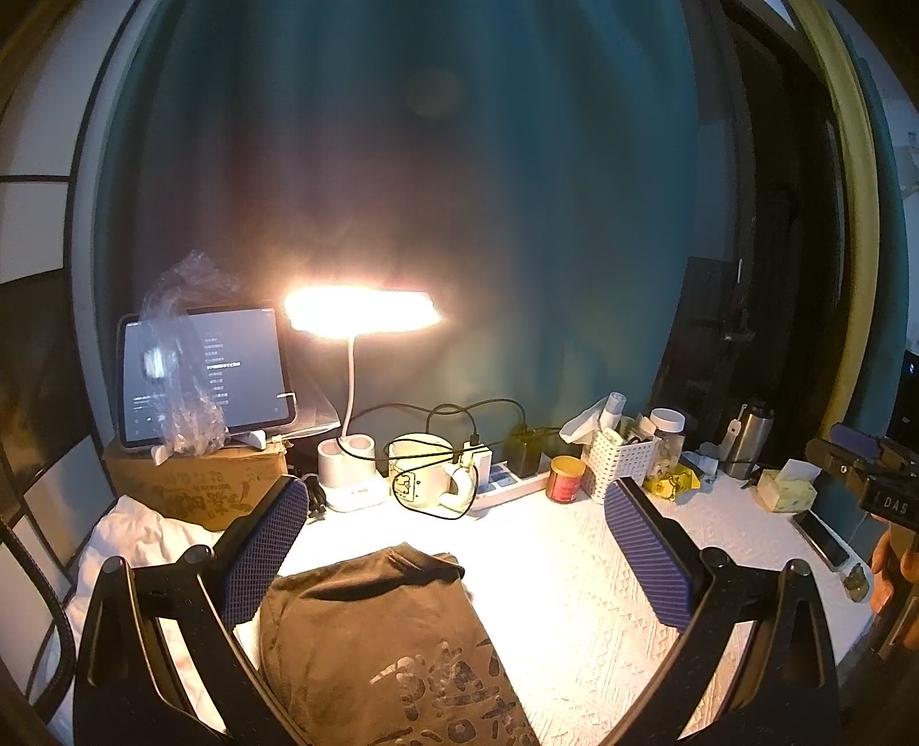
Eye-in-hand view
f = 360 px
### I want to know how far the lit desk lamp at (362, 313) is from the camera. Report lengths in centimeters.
38.4 centimeters

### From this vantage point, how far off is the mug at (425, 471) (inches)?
19.3 inches

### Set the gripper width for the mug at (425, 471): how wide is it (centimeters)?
11.6 centimeters

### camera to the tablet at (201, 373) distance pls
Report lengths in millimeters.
352 millimeters

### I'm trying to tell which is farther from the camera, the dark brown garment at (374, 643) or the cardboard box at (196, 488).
The cardboard box

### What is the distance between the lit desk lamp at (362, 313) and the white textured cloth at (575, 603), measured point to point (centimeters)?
42.1 centimeters

